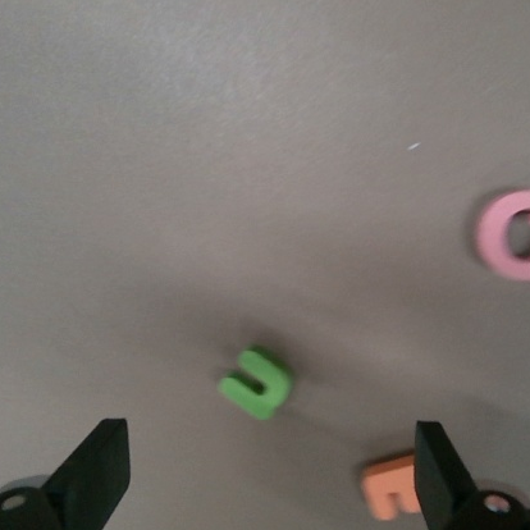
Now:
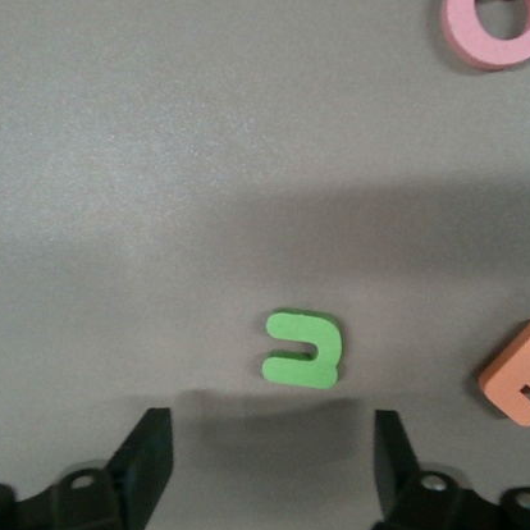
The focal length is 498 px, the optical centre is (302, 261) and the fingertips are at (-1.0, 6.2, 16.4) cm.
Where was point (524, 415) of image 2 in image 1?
[382, 511]
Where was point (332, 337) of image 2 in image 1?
[281, 387]
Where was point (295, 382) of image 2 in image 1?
[239, 403]
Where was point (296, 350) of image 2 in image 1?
[252, 381]
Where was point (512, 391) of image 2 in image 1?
[383, 491]
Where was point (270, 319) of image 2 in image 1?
[244, 353]
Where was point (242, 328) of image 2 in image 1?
[221, 344]
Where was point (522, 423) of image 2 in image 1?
[379, 515]
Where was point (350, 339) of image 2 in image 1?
[294, 393]
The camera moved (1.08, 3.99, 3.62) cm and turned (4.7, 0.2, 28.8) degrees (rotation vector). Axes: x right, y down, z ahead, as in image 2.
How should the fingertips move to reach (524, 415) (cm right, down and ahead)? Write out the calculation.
Match in image 1: (382, 511)
Lens distortion: small
Corrected for the turn = (382, 511) rotated by (-4.7, -0.2, -28.8) degrees = (509, 489)
Parallax in y = 489 − 415 = 74 px
Pixels from centre = 489 − 261 = 228 px
Depth = (focal length × move down − pixels from centre × move ahead) ÷ parallax = (498 × 3.99 − 228 × 3.62) ÷ 74 = (1987.02 − 825.36) ÷ 74 = 1161.66 ÷ 74 = 15.7 cm
Right of the camera = (x − centre x) × depth ÷ focal length = (524 − 302) × 15.7 ÷ 498 = 7.0 cm
Down from the camera = (y − centre y) × depth ÷ focal length = (415 − 261) × 15.7 ÷ 498 = 4.9 cm
Offset = (right, down, depth) − fingertips = (7.0, 4.9, 15.7) − (-1.0, 6.2, 16.4) = (8.0, -1.3, -0.7) cm
Between the fingers? no
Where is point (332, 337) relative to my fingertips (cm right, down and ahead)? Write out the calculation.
Match in image 1: (281, 387)
Lens distortion: small
Corrected for the turn = (281, 387) rotated by (-4.7, -0.2, -28.8) degrees = (354, 425)
Parallax in y = 425 − 337 = 88 px
Pixels from centre = 425 − 261 = 164 px
Depth = (focal length × move down − pixels from centre × move ahead) ÷ parallax = (498 × 3.99 − 164 × 3.62) ÷ 88 = (1987.02 − 593.68) ÷ 88 = 1393.34 ÷ 88 = 15.8 cm
Right of the camera = (x − centre x) × depth ÷ focal length = (332 − 302) × 15.8 ÷ 498 = 1.0 cm
Down from the camera = (y − centre y) × depth ÷ focal length = (337 − 261) × 15.8 ÷ 498 = 2.4 cm
Offset = (right, down, depth) − fingertips = (1.0, 2.4, 15.8) − (-1.0, 6.2, 16.4) = (2.0, -3.8, -0.6) cm
Between the fingers? no
